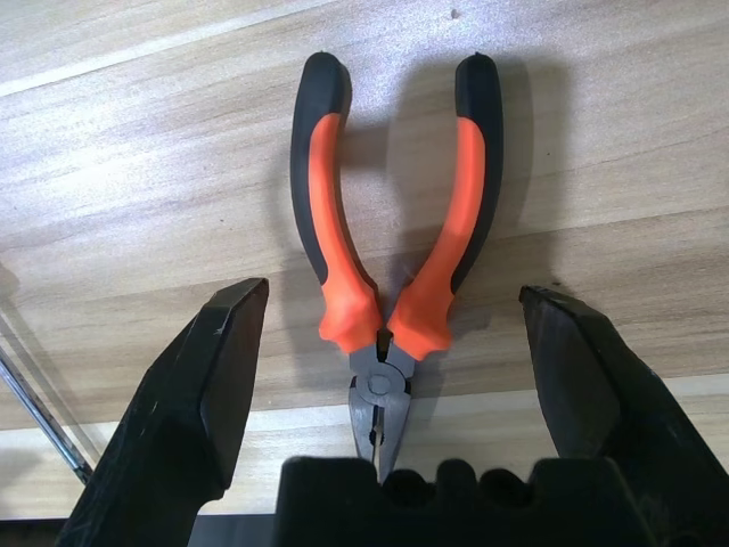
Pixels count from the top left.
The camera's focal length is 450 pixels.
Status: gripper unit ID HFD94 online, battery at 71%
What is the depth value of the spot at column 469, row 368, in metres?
approx. 0.166 meters
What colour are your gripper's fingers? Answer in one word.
Black
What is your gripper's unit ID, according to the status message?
HFD94
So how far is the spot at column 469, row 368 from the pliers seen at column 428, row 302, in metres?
approx. 0.048 meters
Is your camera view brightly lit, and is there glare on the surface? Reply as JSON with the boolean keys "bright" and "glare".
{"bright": true, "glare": true}
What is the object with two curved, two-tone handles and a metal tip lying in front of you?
It is a pair of pliers.
